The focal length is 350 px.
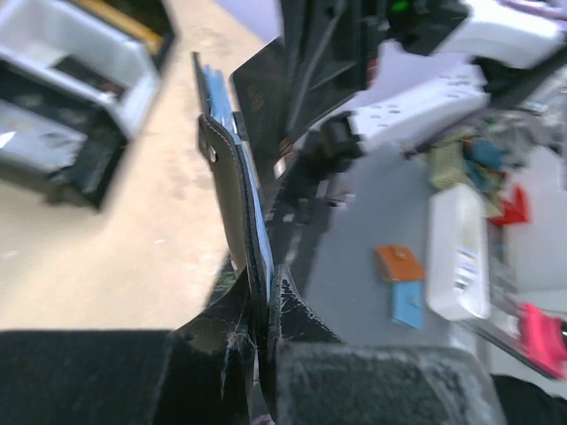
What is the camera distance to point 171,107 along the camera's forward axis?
569 mm

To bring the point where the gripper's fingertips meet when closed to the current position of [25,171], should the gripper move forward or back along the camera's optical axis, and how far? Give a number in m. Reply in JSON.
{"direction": "forward", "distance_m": 0.209}

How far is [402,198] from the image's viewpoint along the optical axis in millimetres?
844

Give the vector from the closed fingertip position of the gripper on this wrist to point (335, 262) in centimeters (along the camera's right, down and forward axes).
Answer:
(9.6, 6.3, 49.5)

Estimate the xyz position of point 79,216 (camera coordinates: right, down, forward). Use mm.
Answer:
(-265, 1, 433)

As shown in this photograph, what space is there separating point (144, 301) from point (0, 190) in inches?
8.27

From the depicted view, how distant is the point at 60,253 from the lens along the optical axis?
0.408 meters

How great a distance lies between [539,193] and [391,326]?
3.021 metres

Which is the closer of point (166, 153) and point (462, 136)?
point (166, 153)

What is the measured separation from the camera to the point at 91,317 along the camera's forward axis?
403 mm

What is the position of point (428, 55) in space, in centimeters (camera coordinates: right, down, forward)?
(14.4, -16.4, 35.0)

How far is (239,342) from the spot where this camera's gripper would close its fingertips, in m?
0.077

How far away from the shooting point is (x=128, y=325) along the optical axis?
1.384 ft

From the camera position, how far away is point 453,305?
0.704 metres

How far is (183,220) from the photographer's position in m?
0.512

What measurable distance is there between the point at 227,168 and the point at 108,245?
15.19 inches

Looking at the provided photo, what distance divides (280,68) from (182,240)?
1.121ft

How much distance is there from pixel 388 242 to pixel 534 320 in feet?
1.661

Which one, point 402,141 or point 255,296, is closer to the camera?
point 255,296

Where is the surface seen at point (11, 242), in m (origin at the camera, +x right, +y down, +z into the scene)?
(-0.312, 0.030, 0.385)

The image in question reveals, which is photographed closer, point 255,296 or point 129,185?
point 255,296

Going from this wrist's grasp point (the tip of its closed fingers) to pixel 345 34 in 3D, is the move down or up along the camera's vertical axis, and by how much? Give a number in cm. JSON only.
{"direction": "up", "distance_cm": 14.8}

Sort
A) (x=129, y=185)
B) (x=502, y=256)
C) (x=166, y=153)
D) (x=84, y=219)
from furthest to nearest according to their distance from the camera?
(x=502, y=256) > (x=166, y=153) > (x=129, y=185) > (x=84, y=219)

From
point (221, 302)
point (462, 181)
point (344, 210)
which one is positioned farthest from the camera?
point (462, 181)

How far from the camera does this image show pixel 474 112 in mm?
779

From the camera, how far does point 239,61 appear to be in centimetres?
70.2

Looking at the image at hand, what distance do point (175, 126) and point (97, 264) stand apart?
0.253m
